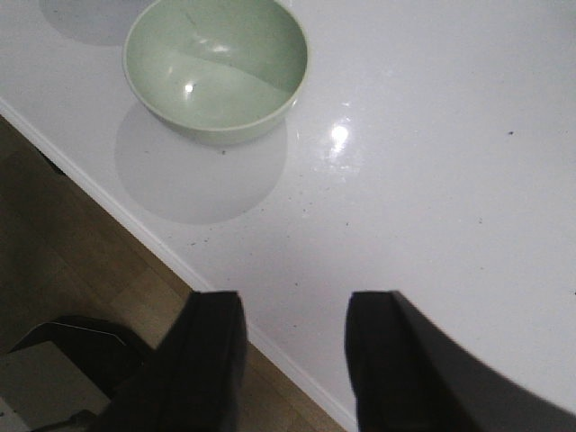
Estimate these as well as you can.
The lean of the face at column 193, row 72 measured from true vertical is 62°.
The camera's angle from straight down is 23°.
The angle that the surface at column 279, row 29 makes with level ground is 81°.
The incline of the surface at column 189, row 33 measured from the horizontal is 69°.
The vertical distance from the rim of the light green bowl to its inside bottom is 6 centimeters.
